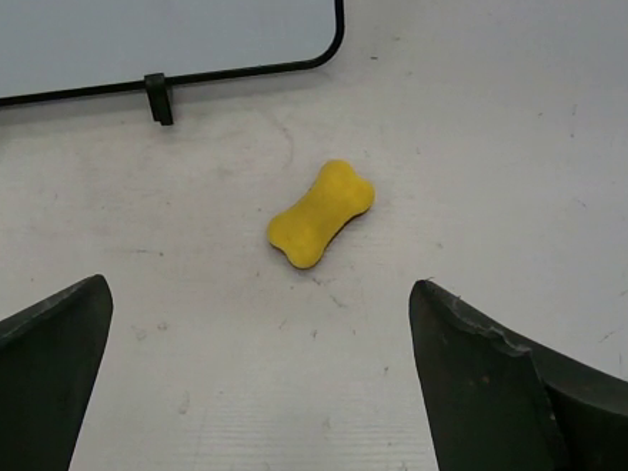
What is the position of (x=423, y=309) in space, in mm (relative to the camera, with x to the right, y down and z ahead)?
(26, 18, 138)

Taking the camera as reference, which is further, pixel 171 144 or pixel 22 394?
pixel 171 144

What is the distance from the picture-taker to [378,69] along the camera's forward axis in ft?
1.31

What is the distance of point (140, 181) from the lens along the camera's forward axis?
0.38 m

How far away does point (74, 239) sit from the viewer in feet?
1.24

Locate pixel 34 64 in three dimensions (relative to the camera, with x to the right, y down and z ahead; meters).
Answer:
(-0.184, -0.113, 0.356)

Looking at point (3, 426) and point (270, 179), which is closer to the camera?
point (3, 426)

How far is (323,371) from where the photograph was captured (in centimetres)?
36.8

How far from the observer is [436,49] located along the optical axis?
1.319ft

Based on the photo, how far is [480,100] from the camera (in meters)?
0.40

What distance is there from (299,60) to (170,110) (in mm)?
93

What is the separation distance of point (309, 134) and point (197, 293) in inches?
5.25

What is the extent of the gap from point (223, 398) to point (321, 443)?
7.0 cm

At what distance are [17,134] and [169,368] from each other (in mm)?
199

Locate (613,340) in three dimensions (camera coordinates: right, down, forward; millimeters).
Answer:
(195, 69, 375)

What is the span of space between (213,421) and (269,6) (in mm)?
272

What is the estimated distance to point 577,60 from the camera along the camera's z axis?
0.40 m

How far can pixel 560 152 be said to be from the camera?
393 millimetres

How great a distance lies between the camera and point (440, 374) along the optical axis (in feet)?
0.40

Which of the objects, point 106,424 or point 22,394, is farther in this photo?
point 106,424

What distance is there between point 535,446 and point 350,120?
0.33m
